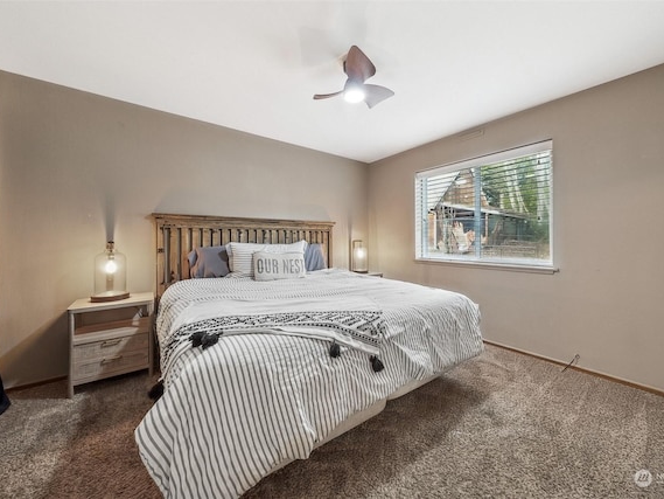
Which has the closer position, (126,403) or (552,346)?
(126,403)

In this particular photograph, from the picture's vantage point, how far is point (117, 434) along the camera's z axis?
1.73m

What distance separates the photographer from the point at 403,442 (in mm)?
1563

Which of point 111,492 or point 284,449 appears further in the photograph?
point 111,492

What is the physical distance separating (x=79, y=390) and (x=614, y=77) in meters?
4.73

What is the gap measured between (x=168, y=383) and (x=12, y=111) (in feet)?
8.65

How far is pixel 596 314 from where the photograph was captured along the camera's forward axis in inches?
87.2

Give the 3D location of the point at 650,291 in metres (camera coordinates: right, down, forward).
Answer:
(2.37, 0.31, 1.96)

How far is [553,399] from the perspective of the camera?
1.91 metres

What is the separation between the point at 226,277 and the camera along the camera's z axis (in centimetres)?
276

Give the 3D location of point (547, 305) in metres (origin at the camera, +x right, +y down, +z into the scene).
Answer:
(2.01, 0.52, 2.51)

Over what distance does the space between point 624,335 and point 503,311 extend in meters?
0.92

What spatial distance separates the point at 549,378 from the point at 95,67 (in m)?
4.23

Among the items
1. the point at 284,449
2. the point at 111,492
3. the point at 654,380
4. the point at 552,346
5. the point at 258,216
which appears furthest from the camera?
the point at 258,216

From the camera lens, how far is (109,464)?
150 cm

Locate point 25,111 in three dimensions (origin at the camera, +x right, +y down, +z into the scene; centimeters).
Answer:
(-236, -107, 233)

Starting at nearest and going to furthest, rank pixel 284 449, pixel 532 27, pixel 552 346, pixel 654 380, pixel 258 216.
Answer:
pixel 284 449
pixel 532 27
pixel 654 380
pixel 552 346
pixel 258 216

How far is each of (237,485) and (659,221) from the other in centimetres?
304

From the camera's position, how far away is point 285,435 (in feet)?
3.70

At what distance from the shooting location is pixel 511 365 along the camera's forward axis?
2456 mm

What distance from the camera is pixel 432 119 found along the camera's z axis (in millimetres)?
2884

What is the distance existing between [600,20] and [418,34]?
1025 millimetres

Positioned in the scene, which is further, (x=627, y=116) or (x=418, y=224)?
(x=418, y=224)
